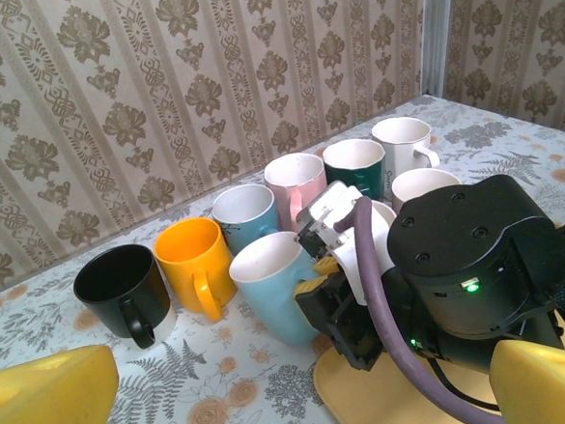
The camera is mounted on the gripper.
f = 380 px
If the items were numbered upward starting from the bottom of the picture, which of the pale pink mug or the handle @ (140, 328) gets the smaller number?
the handle

Seen from the camera, in which direction would pushing the pale pink mug sideways never bring it nearer to the handle: right or left?
right

Would pulling the pale pink mug toward the handle mean dragging it to the left in the image?
yes

After mirroring the image left-to-right, which would appear higher, the pale pink mug or the handle?
the pale pink mug

